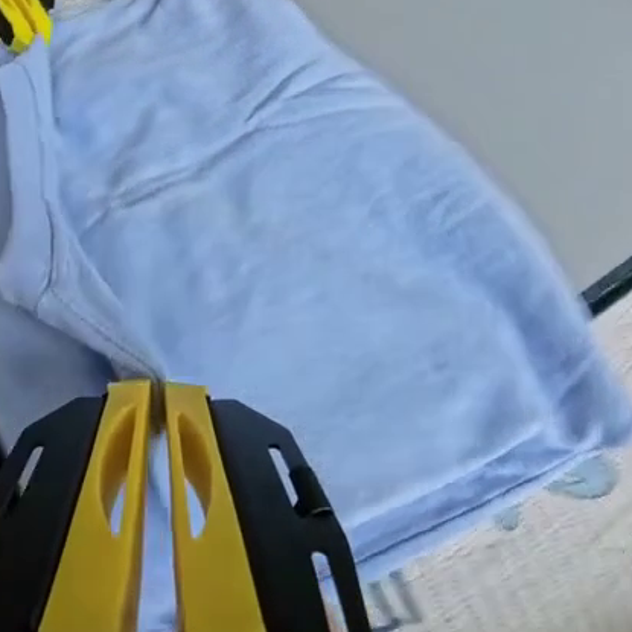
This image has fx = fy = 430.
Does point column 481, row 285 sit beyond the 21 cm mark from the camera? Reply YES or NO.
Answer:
YES
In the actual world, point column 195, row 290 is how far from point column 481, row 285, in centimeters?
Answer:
17.7 cm
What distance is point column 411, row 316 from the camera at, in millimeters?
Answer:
258 mm
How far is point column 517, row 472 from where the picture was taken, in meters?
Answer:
0.237 m
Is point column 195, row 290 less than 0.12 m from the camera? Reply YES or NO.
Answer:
NO
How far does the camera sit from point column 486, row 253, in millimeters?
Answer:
279 mm
